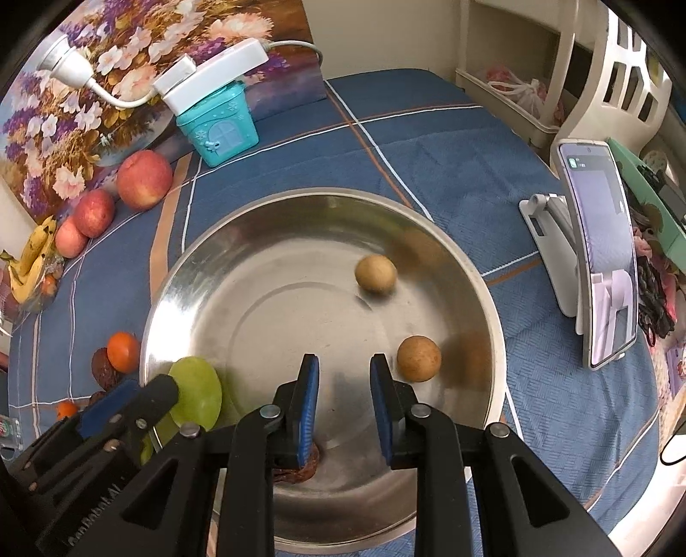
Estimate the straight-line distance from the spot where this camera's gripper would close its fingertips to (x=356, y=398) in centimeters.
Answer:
3.4

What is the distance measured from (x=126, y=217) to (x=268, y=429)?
14.20 inches

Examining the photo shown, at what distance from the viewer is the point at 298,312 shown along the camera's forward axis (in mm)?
175

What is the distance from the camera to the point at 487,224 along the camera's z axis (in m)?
0.180

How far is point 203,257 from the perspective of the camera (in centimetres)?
17.5

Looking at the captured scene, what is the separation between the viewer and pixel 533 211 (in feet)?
0.574

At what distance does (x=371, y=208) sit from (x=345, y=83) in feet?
0.979

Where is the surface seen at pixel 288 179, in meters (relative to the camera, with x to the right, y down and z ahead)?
(-0.049, -0.105, 0.221)

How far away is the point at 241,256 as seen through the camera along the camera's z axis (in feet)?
0.615

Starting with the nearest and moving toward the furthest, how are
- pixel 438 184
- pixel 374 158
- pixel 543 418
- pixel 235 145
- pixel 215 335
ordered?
pixel 543 418
pixel 215 335
pixel 438 184
pixel 374 158
pixel 235 145

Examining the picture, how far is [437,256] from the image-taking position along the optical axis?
0.150 meters

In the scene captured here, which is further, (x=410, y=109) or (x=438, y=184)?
(x=410, y=109)

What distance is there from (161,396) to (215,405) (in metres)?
0.033

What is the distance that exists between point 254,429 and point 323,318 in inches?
4.24

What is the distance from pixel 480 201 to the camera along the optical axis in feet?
0.622

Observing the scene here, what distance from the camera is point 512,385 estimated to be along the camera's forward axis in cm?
13.5

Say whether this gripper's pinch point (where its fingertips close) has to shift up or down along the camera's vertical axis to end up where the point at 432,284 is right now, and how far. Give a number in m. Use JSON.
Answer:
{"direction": "up", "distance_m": 0.043}

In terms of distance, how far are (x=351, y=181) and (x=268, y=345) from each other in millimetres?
150

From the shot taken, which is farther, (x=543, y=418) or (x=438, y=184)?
(x=438, y=184)

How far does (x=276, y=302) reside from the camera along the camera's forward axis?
0.180 m

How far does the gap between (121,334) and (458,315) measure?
0.844ft

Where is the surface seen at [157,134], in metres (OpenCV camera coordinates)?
(-0.257, -0.222, 0.247)

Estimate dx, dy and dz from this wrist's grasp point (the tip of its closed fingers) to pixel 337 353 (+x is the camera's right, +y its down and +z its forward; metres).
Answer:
(-0.004, 0.001, 0.032)

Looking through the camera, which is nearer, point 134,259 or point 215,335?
point 215,335

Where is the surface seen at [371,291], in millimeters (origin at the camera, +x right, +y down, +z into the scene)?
(18, -1, 162)

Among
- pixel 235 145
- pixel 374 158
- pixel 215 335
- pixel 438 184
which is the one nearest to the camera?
pixel 215 335

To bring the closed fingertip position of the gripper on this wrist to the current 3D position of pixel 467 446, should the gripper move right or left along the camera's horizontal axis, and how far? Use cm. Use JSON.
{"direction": "right", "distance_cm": 3.7}
